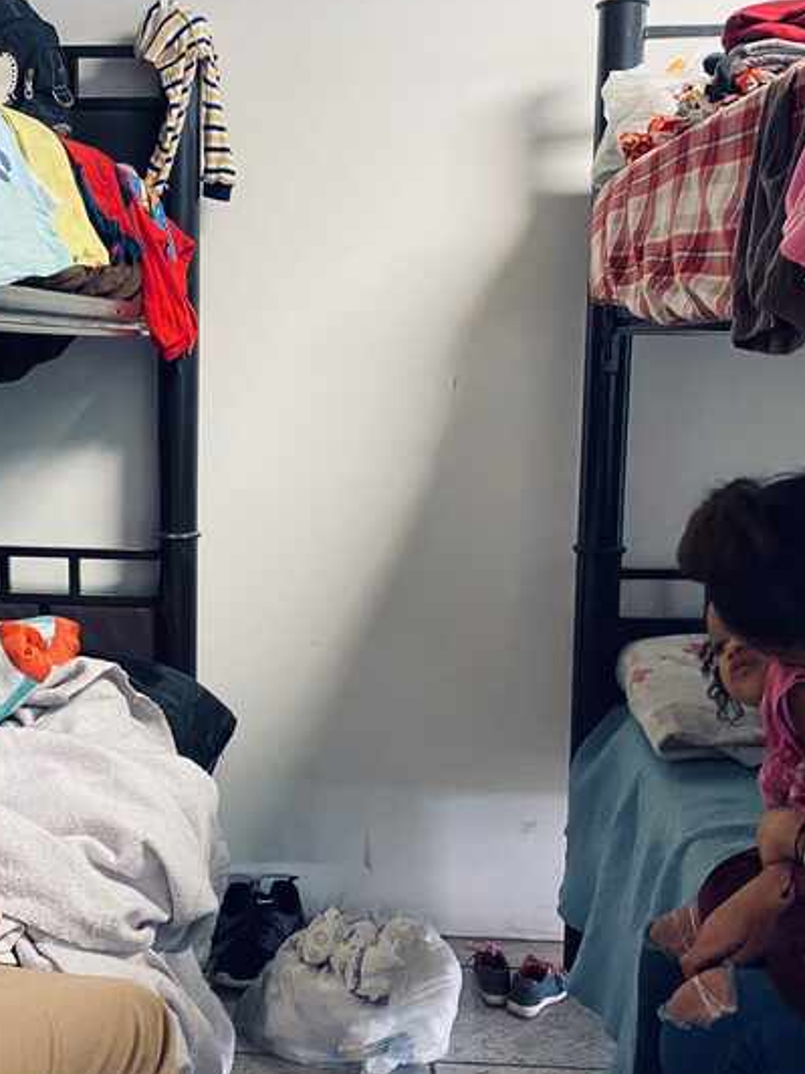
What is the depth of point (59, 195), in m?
1.86
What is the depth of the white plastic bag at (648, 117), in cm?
207.8
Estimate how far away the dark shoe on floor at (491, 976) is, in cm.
241.2
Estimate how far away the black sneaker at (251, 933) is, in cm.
247.3
